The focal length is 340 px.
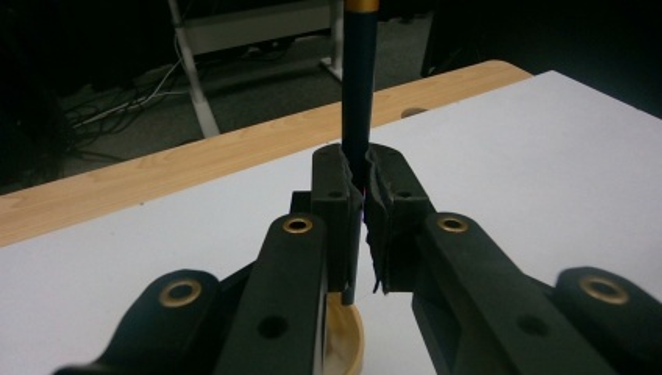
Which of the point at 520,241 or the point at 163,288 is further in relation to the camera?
the point at 520,241

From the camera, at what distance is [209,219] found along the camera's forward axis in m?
0.31

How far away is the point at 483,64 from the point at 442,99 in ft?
0.52

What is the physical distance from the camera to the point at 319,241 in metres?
0.07

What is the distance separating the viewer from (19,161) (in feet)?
3.74

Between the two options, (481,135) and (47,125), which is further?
(47,125)

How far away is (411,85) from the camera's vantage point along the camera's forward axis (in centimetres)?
53.0

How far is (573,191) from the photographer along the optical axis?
0.34 metres

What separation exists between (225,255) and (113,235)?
10.4 cm

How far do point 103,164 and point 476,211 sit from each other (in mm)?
1506

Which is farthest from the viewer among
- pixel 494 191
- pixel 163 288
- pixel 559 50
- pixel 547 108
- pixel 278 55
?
pixel 278 55

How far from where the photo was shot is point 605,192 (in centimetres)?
34.0

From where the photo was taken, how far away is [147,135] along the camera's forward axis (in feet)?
5.00

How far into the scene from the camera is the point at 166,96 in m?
1.75

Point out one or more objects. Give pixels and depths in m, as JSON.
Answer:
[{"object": "pen", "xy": [359, 94], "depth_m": 0.083}, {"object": "tan cup", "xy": [348, 341], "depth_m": 0.171}]

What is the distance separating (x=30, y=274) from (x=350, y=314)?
0.27 metres

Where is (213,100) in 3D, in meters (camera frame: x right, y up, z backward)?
(-0.597, 0.440, -1.708)

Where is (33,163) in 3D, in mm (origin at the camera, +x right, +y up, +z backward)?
(-1052, 87, -1188)
